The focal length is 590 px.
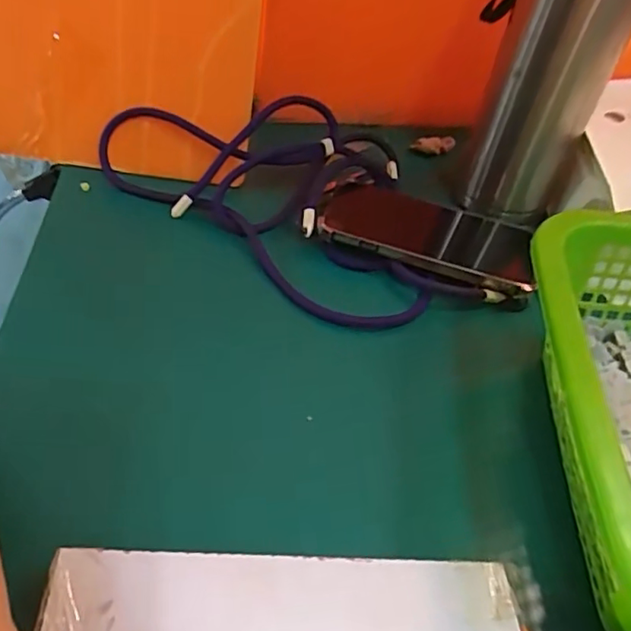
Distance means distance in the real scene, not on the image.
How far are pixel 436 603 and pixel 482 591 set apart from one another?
0.073 ft

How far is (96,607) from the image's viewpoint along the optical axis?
23.9 centimetres

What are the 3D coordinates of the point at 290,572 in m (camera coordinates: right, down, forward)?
(-0.012, 0.117, 0.264)

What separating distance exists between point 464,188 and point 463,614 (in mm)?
359

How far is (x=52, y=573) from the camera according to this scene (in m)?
0.247

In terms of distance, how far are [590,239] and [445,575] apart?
8.38 inches

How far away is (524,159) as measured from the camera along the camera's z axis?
483mm

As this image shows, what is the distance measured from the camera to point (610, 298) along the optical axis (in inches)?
15.54

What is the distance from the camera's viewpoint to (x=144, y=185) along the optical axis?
1.595 ft

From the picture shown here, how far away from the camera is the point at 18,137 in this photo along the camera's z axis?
0.489m

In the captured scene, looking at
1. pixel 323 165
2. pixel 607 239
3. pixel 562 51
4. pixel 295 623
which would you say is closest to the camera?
pixel 295 623

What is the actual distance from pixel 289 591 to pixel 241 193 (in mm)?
342

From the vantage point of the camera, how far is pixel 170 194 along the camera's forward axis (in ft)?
1.539

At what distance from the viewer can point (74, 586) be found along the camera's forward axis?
24.4 cm

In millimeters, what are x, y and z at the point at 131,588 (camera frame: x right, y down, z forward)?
(-81, 119, 248)

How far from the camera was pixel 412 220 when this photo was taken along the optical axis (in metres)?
0.540

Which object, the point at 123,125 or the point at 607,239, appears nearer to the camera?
the point at 607,239

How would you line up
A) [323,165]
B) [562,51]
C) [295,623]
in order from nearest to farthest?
[295,623] → [562,51] → [323,165]

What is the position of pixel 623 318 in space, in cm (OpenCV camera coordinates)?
(19.8, 0.3, 40.1)

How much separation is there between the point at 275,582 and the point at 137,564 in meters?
0.062

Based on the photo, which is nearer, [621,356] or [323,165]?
[621,356]

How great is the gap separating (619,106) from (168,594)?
52.0cm

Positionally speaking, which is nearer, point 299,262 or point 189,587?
point 189,587
